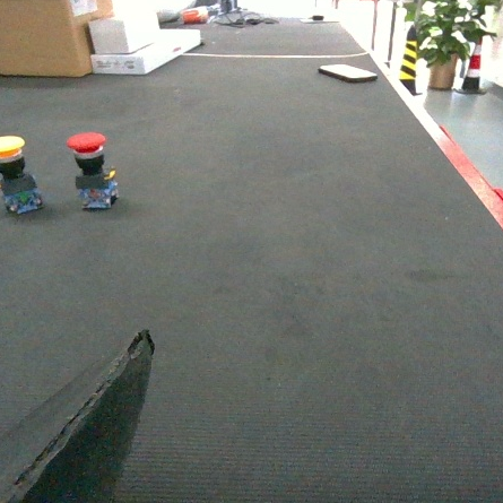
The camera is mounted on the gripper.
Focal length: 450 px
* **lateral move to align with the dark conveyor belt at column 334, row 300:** 23 millimetres right
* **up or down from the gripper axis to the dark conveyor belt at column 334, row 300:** down
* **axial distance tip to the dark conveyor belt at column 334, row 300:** 223 millimetres
